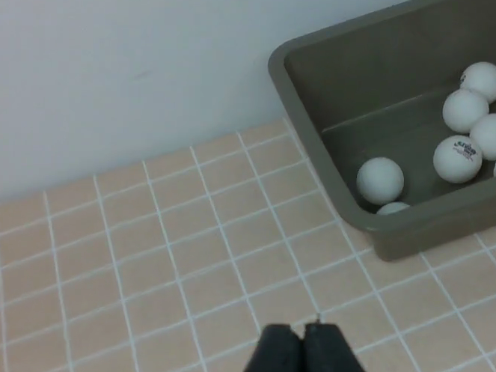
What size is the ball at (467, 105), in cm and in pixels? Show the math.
Real span ≈ 3.9 cm
Edge pixels: (446, 125), (479, 94)
Span in pixels = sqrt((479 - 446)^2 + (125 - 94)^2) = 45 px
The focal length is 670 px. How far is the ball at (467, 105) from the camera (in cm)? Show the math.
Distance = focal length * real span / span in pixels = 670 * 3.9 / 45 = 58.1 cm
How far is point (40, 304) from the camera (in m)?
0.575
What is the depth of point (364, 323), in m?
0.522
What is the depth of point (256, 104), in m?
0.674
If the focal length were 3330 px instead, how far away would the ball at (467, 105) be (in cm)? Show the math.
Distance = focal length * real span / span in pixels = 3330 * 3.9 / 45 = 288.6 cm
